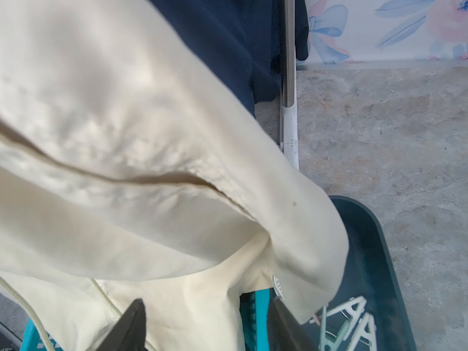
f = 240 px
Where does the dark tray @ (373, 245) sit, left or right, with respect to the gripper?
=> right
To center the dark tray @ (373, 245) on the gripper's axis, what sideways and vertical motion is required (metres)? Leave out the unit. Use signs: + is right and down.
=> (0.219, 0.131)
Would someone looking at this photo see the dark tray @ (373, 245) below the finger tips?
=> no
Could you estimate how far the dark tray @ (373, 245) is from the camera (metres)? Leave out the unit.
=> 0.320
